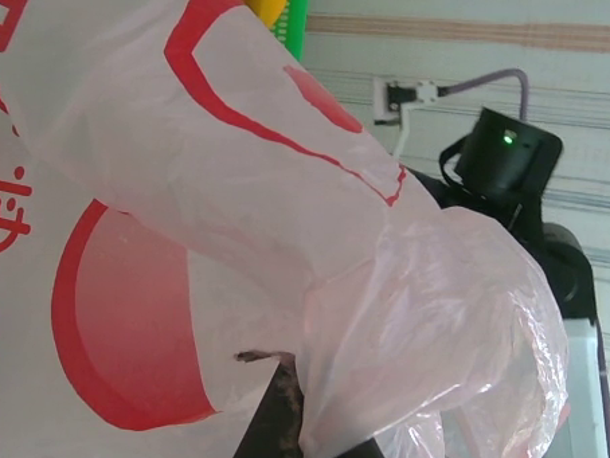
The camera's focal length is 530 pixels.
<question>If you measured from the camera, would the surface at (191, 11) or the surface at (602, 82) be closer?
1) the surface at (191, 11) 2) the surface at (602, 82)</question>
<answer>1</answer>
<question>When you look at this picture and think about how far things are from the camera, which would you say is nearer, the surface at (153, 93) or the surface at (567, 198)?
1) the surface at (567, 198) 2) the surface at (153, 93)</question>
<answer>2</answer>
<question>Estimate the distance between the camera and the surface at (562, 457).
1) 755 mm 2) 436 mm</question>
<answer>2</answer>
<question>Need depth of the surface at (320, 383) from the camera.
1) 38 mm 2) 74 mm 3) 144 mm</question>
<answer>2</answer>
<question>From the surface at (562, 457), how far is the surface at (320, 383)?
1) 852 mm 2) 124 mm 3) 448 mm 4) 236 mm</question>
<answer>3</answer>
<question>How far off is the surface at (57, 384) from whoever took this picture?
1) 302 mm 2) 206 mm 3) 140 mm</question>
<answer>3</answer>
